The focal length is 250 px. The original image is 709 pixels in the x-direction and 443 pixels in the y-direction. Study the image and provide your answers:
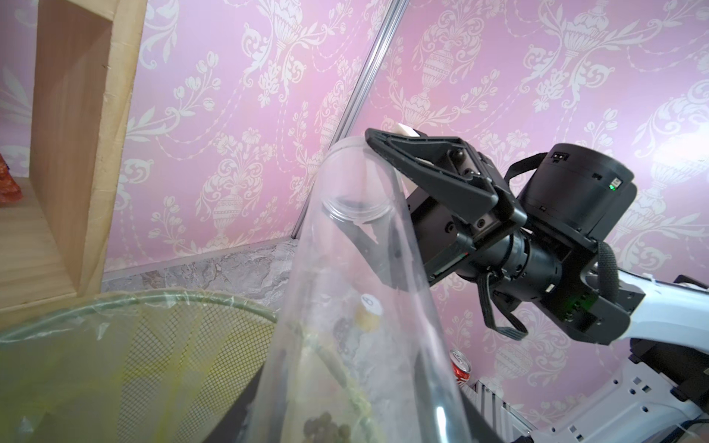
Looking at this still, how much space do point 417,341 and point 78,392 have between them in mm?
219

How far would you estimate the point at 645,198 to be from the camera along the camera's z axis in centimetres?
54.5

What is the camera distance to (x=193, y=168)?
1.721 feet

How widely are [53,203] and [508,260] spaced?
1.328 feet

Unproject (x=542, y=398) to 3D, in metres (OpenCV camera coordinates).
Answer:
(0.488, 0.428, 0.661)

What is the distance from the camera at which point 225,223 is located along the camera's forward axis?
2.200ft

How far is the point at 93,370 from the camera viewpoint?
0.519 feet

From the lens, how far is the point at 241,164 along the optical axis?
24.23 inches

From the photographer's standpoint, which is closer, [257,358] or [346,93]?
[257,358]

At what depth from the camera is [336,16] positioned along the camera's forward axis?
610mm

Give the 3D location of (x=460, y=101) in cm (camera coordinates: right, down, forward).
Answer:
(29.4, -31.4, 69.6)

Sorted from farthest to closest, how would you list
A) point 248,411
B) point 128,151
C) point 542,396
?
point 542,396, point 128,151, point 248,411

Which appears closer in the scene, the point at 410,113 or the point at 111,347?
the point at 111,347

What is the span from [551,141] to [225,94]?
29.47 inches

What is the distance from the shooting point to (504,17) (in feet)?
2.081

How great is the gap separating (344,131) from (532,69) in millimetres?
531

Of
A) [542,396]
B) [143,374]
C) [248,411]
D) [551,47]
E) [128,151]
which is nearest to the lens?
[248,411]

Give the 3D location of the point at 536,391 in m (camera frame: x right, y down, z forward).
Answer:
(0.475, 0.416, 0.667)

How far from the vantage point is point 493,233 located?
161 millimetres

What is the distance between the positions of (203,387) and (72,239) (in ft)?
0.540

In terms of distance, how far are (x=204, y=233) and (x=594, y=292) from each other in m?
0.718

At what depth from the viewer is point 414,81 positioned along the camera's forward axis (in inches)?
29.52
